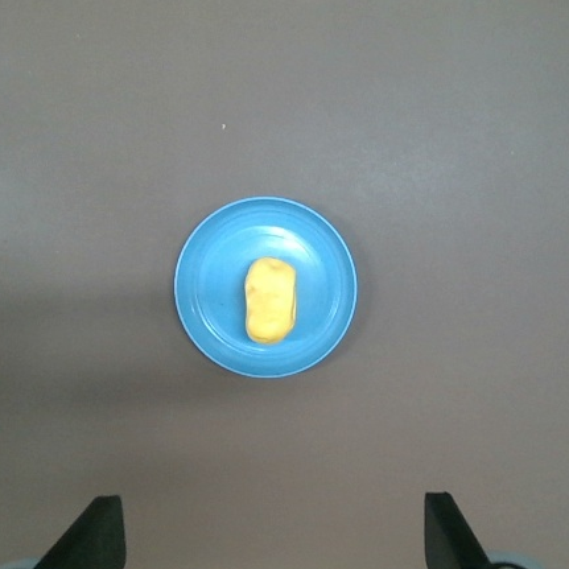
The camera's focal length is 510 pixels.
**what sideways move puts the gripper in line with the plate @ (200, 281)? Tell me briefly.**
That's 0.104m to the left.

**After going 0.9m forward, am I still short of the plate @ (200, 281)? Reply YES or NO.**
NO

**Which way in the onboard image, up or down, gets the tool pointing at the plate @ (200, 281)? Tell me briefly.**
Direction: up.

